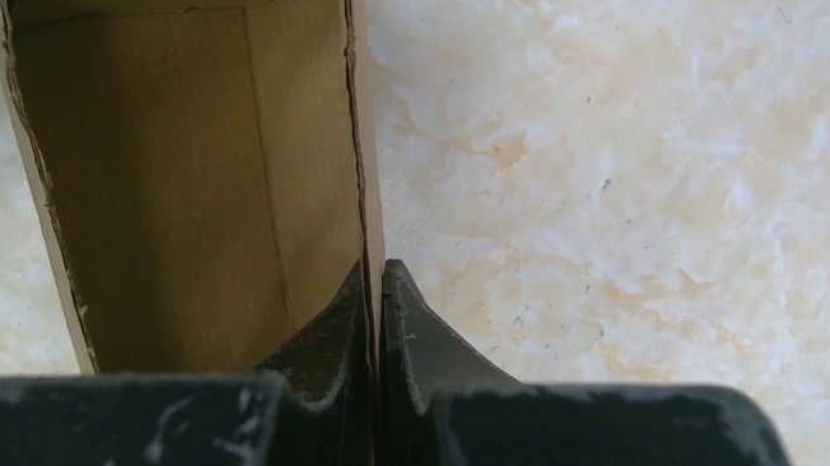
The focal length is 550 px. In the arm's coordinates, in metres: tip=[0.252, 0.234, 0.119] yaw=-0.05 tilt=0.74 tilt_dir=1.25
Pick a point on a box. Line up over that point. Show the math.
Box: at (175, 28)
Where the gripper would land: (339, 212)
Gap right in the image ≈ -0.059 m
Gap up in the image ≈ 0.070 m
Image right, in the arm's axes = (cos(yaw), sin(yaw)) = (cos(-0.05), sin(-0.05)) = (0.999, -0.050)
Image up, in the arm's axes = (-sin(yaw), cos(yaw)) = (0.050, 0.999)
Move = gap right × image right + gap up × image up = -0.059 × (0.999, -0.050) + 0.070 × (0.050, 0.999) = (-0.055, 0.073) m
New position = tip + move = (0.252, 0.234) + (-0.055, 0.073) = (0.197, 0.307) m
Distance to move = √((-0.055)² + 0.073²) = 0.091 m
Lined up to begin with (within 0.02 m)? 0.091 ≥ 0.02, so no
